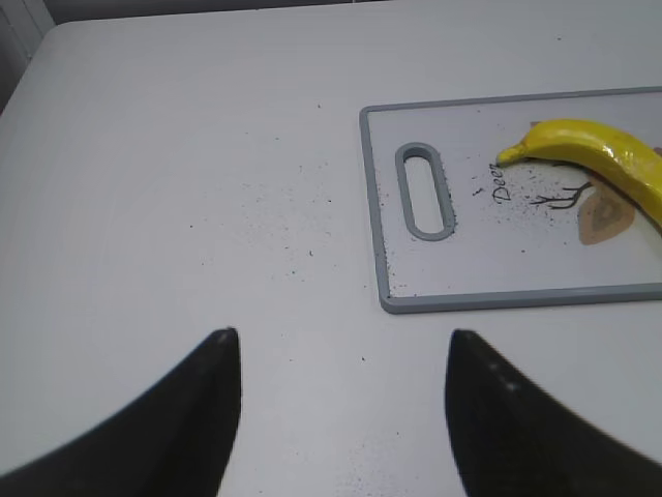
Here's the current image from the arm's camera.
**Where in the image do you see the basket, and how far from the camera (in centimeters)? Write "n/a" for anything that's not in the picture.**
n/a

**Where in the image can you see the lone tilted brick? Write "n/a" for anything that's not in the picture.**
n/a

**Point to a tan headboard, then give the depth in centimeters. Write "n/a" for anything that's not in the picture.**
n/a

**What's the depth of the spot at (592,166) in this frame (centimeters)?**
42.5 cm

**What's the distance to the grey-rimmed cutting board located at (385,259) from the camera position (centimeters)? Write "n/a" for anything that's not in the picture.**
39.5 cm

